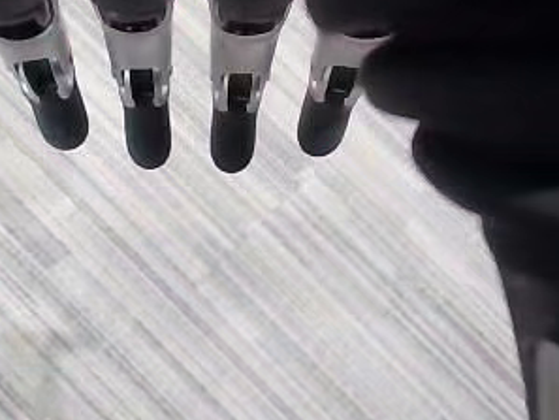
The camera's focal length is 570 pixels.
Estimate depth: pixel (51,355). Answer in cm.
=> approximately 52.4cm
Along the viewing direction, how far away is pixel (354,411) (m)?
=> approximately 0.604m
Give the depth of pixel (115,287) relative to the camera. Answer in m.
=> approximately 0.570m
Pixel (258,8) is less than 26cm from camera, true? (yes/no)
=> yes
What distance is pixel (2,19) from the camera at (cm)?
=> approximately 11.2cm
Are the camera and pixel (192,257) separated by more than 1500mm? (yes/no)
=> no
